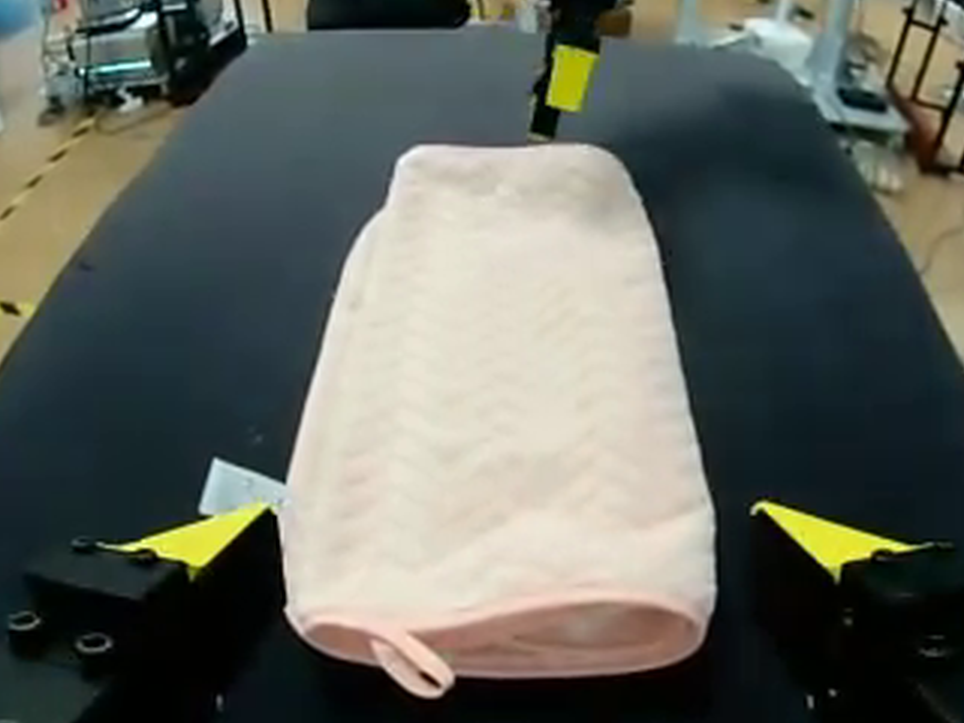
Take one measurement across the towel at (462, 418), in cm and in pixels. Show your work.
True size ~ 19.7 cm
Edges: (300, 431), (685, 402)
Apparent size = sqrt((685 - 300)**2 + (431 - 402)**2) = 386 px
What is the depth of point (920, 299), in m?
0.41
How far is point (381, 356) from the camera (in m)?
0.34
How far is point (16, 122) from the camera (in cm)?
206.6
